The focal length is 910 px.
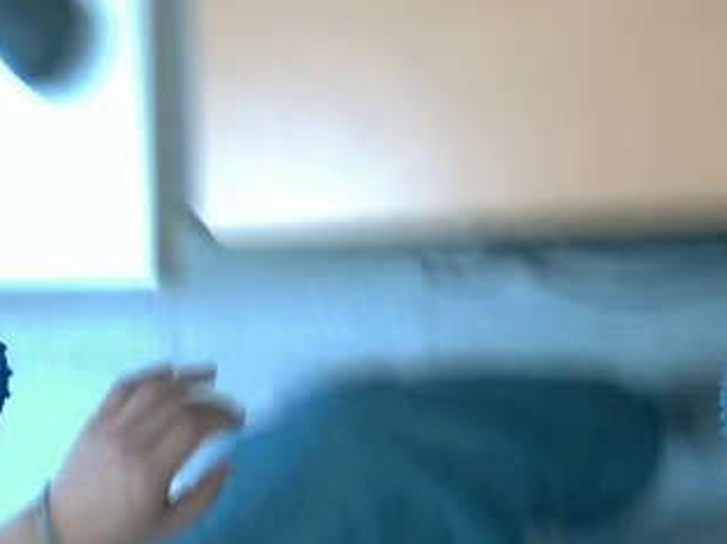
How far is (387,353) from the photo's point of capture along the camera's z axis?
1219 millimetres

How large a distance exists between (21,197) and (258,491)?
286mm

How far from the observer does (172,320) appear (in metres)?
1.406

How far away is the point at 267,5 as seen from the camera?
1.566 feet

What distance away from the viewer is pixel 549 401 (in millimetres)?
835

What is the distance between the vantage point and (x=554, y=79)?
0.405m

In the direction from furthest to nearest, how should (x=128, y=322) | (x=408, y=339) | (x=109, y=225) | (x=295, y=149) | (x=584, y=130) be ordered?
(x=128, y=322) > (x=408, y=339) > (x=109, y=225) > (x=295, y=149) > (x=584, y=130)

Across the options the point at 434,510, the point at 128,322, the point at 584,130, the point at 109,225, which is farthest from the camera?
the point at 128,322

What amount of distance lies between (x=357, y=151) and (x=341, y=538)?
1.113 ft

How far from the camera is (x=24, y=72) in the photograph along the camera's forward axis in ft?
1.740

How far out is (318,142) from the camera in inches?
18.24

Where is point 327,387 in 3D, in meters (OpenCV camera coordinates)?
(-0.031, 0.097, 0.755)

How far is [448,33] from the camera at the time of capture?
42.8 cm

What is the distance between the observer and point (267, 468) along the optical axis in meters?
0.702

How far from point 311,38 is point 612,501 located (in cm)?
59.1

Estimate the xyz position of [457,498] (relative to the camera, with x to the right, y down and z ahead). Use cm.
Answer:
(7.2, 17.7, 70.9)

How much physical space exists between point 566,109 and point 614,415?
55.1 cm

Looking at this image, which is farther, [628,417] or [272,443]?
[628,417]

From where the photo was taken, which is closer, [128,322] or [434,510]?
[434,510]

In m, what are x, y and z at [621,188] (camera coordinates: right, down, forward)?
(0.106, -0.034, 0.391)

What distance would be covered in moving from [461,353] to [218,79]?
28.78 inches

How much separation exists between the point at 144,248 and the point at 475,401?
0.365 metres
